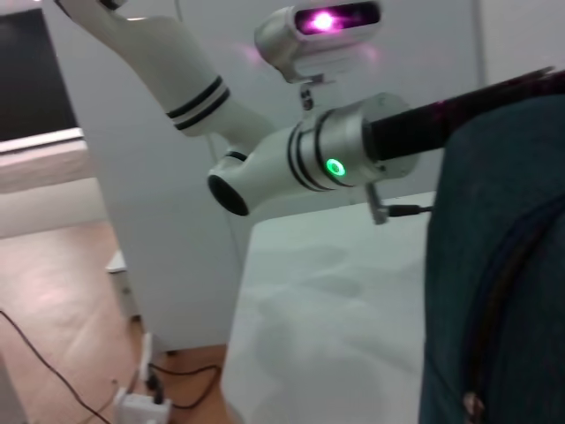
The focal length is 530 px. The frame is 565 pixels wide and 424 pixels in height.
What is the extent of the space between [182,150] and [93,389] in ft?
3.588

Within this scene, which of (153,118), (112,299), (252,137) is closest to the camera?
(252,137)

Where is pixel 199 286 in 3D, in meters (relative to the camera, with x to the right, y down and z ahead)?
(-0.312, 0.255, 1.869)

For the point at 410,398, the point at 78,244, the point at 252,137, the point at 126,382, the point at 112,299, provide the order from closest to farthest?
the point at 410,398 → the point at 252,137 → the point at 126,382 → the point at 112,299 → the point at 78,244

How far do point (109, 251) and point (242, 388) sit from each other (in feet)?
10.829

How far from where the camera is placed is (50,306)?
2.847m

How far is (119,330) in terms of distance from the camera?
2.465 metres

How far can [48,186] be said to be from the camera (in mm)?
4524

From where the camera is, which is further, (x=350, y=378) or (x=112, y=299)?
(x=112, y=299)

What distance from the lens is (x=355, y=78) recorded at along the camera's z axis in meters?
1.235

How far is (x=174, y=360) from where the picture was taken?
2100 millimetres

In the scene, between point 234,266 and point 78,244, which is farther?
point 78,244

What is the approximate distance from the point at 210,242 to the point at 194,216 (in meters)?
0.108

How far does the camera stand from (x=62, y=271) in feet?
10.789

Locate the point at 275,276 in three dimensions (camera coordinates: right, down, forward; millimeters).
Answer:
(-14, 67, 576)

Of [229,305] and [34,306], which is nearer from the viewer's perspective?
[229,305]

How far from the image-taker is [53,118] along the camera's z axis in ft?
13.978

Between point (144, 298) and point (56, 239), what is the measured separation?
229.9cm

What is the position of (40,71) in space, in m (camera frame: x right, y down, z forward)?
(-1.885, -1.076, 4.101)

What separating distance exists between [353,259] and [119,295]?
2.049m

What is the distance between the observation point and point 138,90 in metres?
1.470

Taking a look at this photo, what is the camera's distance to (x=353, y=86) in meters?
1.243

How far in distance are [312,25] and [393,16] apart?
81.2cm
